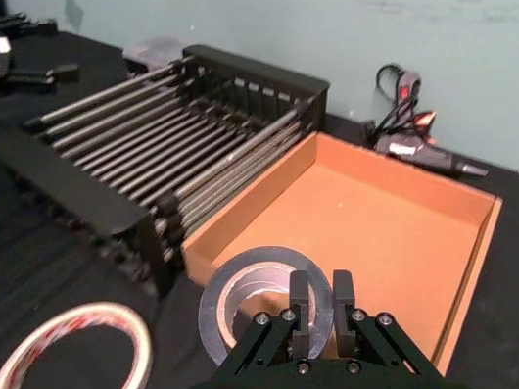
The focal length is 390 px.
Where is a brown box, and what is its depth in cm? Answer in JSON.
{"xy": [364, 213], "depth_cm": 38.4}
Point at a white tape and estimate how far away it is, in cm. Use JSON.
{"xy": [112, 315], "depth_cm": 28.1}
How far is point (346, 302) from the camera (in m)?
0.165
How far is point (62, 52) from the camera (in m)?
0.724
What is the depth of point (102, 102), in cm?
48.4
